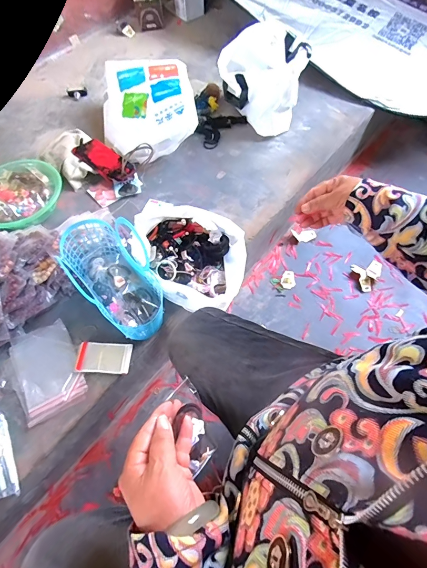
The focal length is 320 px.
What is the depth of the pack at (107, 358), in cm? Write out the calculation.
Edge pixels: (76, 357), (131, 359)
Real size ≈ 12.0 cm
Apparent size = √((131 − 76)² + (359 − 357)²) = 55 px
Distance from the camera = focal length × real size ÷ apparent size = 320 × 12.0 ÷ 55 = 69.8 cm
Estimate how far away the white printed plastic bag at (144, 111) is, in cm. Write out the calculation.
Edge pixels: (148, 59), (148, 163)
Real size ≈ 32.9 cm
Apparent size = 163 − 59 = 104 px
Distance from the camera = focal length × real size ÷ apparent size = 320 × 32.9 ÷ 104 = 101.2 cm
